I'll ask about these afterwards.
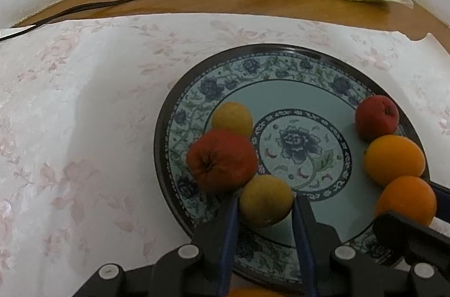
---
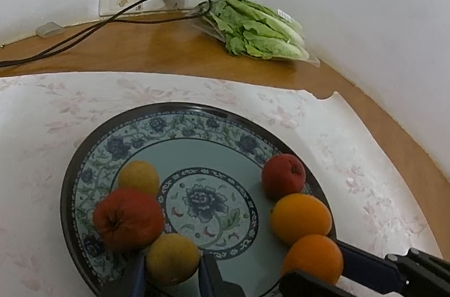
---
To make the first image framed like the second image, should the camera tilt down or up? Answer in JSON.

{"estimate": "up"}

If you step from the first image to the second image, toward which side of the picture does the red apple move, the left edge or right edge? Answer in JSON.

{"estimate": "left edge"}

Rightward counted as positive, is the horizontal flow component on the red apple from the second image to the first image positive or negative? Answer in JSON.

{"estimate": "positive"}

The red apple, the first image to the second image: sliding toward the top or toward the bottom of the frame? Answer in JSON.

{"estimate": "toward the bottom"}

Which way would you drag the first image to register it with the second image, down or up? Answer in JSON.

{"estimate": "down"}

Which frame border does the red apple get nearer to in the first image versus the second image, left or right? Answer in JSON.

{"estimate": "right"}

